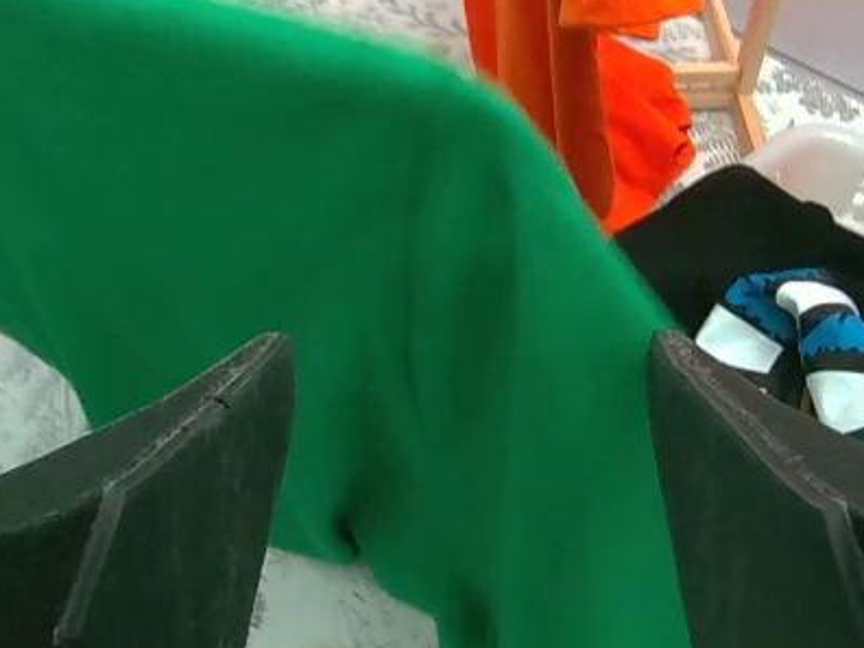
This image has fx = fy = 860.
(1) Which side of the white basket at column 830, row 166 do I nudge, right or left, so it ends up farther from the middle of the image?
(a) right
(b) left
Solution: (b)
(2) Poking the white basket at column 830, row 166 so it moves toward the image's vertical centre line: left or right side?
(a) right
(b) left
Solution: (a)
